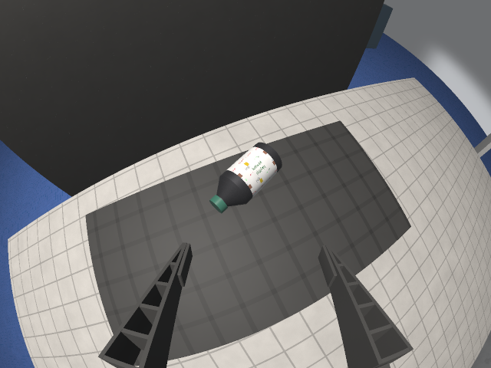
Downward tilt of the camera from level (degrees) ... 64°
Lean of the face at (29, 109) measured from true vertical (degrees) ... 0°
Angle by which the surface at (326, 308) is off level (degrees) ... 0°
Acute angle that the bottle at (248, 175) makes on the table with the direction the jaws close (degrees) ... 49°
